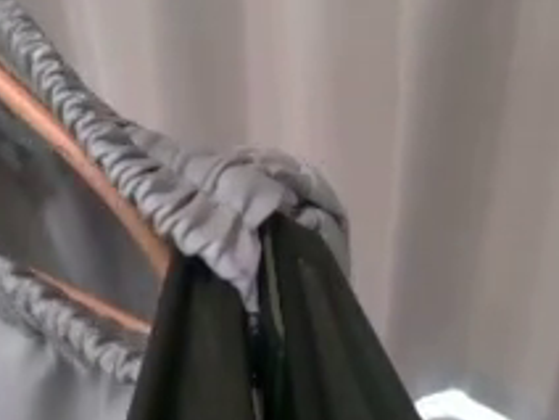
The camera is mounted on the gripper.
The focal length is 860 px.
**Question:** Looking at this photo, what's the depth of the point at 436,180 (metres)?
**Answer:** 1.228

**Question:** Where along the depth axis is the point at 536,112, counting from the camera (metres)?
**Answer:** 1.132

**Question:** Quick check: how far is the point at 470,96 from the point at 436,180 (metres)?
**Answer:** 0.135

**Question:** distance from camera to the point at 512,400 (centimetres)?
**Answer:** 140.6

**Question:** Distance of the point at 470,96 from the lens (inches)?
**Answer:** 45.3

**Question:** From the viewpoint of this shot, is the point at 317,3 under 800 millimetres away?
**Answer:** nope

